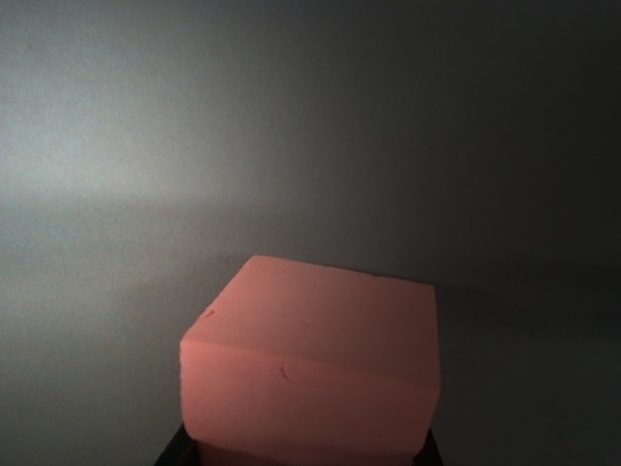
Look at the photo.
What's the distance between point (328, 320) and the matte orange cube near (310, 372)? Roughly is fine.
2 centimetres.
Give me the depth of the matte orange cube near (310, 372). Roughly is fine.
11 centimetres.
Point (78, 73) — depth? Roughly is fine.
20 centimetres.
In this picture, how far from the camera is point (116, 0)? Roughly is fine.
20 centimetres.
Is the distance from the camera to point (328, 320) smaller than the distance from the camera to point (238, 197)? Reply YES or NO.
YES.
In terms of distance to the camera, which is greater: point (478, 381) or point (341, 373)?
Point (478, 381).
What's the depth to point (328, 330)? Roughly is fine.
12 centimetres.
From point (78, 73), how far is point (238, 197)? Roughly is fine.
7 centimetres.
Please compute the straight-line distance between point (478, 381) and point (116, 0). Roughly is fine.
20 centimetres.
